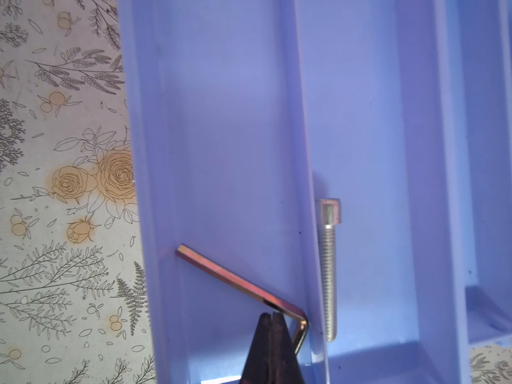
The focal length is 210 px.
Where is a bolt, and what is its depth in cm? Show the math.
Location: (327, 205)
Edge pixels: (328, 198), (331, 341)
Size in pixels = √((331 − 328)² + (341 − 198)²) = 143 px
Physical size ≈ 5.9 cm
Distance from the camera = focal length × physical size / size in pixels = 210 × 5.9 / 143 = 8.7 cm
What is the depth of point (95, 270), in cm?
18.8
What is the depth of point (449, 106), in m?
0.09
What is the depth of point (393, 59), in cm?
10.7
